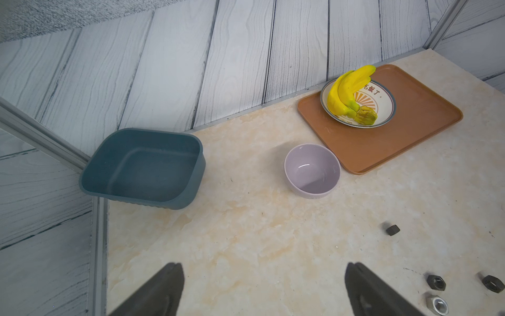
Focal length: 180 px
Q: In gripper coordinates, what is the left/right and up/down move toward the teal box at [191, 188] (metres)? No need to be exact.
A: left: 0.14 m, down: 0.12 m
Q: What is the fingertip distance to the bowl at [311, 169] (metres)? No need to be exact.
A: 0.33 m
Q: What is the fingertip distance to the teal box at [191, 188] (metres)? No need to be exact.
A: 0.31 m
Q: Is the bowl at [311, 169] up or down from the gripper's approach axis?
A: down
